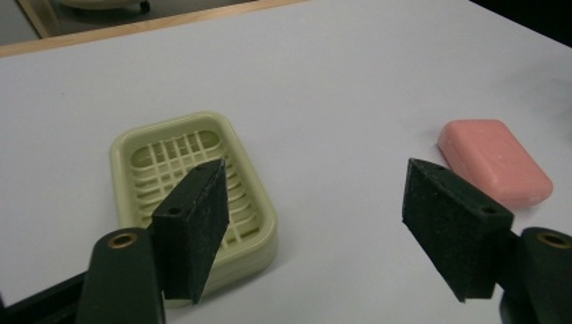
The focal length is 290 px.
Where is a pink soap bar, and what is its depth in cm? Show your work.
Position in the image: (487, 157)
Endpoints: (456, 120), (526, 205)
Size in pixels = √((526 - 456)² + (205 - 120)²) = 110 px
True size ≈ 8.2 cm
Depth = focal length · true size / size in pixels = 290 · 8.2 / 110 = 21.6 cm
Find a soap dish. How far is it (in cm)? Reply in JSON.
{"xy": [161, 149], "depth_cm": 22.5}
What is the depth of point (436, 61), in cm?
35.7
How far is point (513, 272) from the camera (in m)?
0.064
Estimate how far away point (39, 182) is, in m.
0.217
